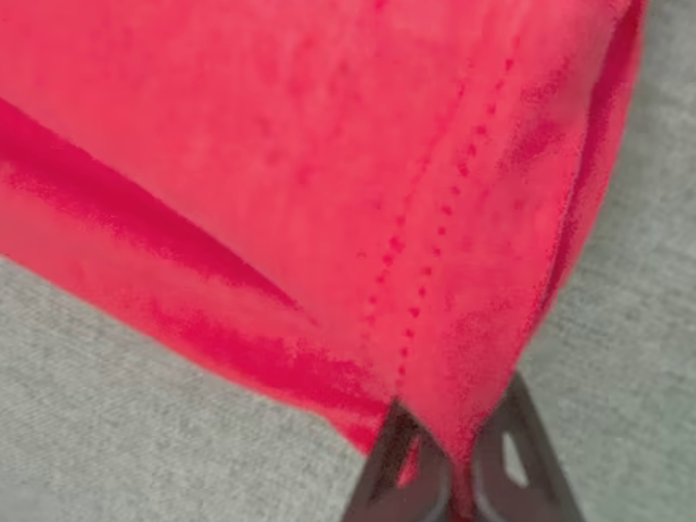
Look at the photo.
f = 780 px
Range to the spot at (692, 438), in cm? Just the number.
12
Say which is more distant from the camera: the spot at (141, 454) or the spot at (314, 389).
spot at (141, 454)
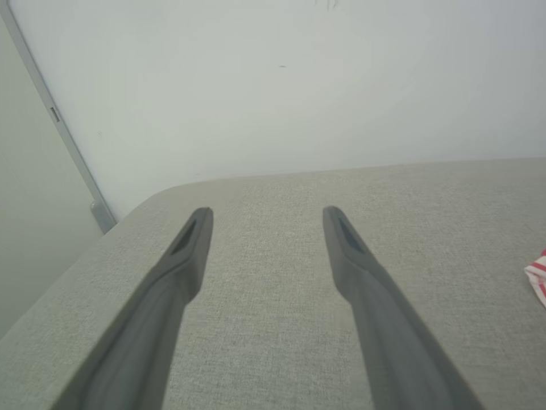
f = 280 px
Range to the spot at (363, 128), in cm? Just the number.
61
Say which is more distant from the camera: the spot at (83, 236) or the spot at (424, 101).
spot at (83, 236)
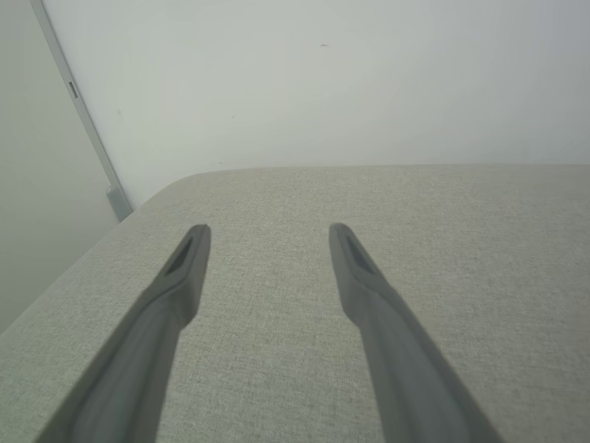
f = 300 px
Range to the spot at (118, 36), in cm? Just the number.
62
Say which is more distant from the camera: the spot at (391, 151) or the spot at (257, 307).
spot at (391, 151)
